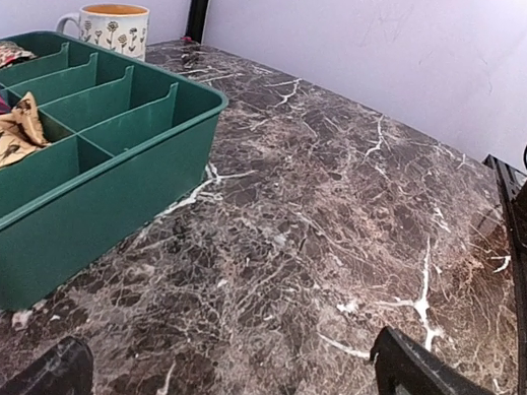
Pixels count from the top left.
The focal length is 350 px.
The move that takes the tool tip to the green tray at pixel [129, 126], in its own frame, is 0.083 m left, 0.010 m up and 0.205 m forward.
